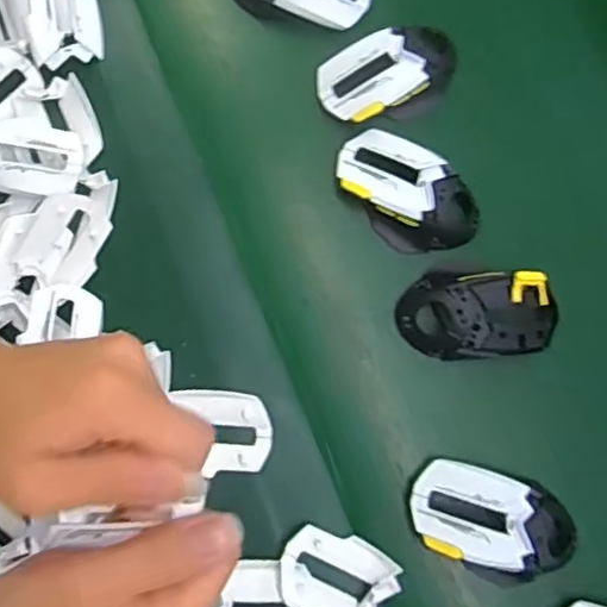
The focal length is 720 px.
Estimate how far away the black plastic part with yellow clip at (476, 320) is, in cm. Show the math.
Edge pixels: (394, 316), (558, 314)
Physical span: about 12.6 cm
Apparent span = sqrt((558 - 394)^2 + (316 - 314)^2) = 164 px
Depth = focal length * physical span / apparent span = 720 * 12.6 / 164 = 55.3 cm
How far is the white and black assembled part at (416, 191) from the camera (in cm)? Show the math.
Edge pixels: (357, 134), (458, 248)
Physical span: about 12.2 cm
Apparent span = sqrt((458 - 357)^2 + (248 - 134)^2) = 152 px
Depth = focal length * physical span / apparent span = 720 * 12.2 / 152 = 57.8 cm
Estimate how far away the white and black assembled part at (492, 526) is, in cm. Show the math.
Edge pixels: (409, 492), (575, 547)
Physical span: about 12.6 cm
Apparent span = sqrt((575 - 409)^2 + (547 - 492)^2) = 175 px
Depth = focal length * physical span / apparent span = 720 * 12.6 / 175 = 51.8 cm
